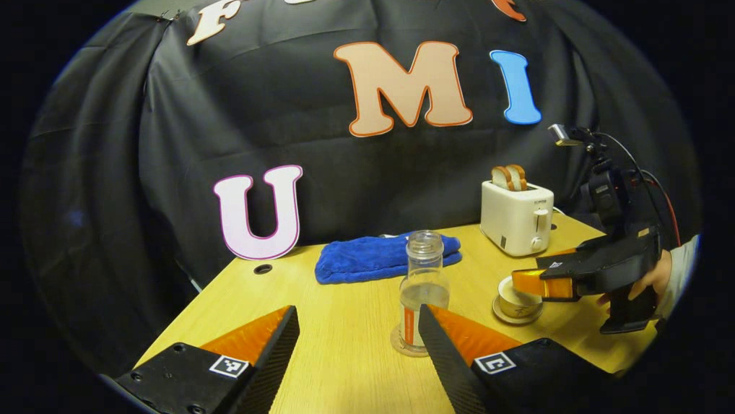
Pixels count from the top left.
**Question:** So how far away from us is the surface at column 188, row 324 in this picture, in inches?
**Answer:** 12 inches

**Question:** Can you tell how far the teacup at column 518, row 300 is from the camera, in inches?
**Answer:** 10 inches

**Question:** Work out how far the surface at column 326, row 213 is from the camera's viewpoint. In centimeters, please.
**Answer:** 65 centimeters

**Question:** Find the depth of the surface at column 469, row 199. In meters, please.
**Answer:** 0.65 meters

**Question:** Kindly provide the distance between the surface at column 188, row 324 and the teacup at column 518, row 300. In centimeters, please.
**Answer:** 57 centimeters

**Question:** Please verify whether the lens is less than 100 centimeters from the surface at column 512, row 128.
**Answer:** Yes

